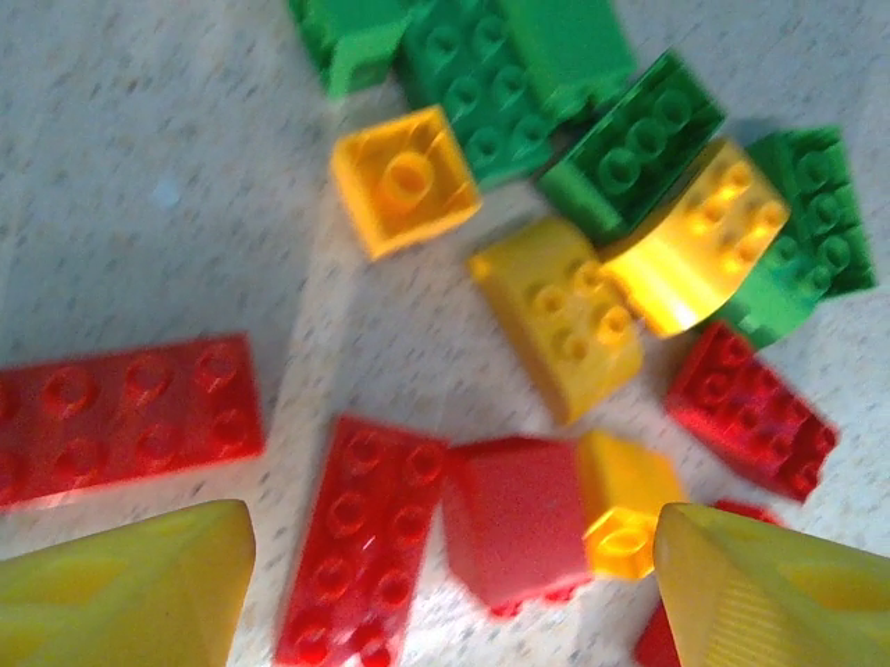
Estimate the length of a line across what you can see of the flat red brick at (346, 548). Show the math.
Physical size ≈ 3.0 cm
Endpoints: (306, 538), (419, 568)
Size in pixels = √((419 − 306)² + (568 − 538)²) = 117 px
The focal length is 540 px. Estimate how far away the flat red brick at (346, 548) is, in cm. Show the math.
Depth = focal length × physical size / size in pixels = 540 × 3.0 / 117 = 13.8 cm
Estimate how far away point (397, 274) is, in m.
0.169
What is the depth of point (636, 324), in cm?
18.9
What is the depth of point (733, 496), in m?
0.198
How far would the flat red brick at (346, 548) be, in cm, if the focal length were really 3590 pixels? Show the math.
Depth = focal length × physical size / size in pixels = 3590 × 3.0 / 117 = 92.1 cm
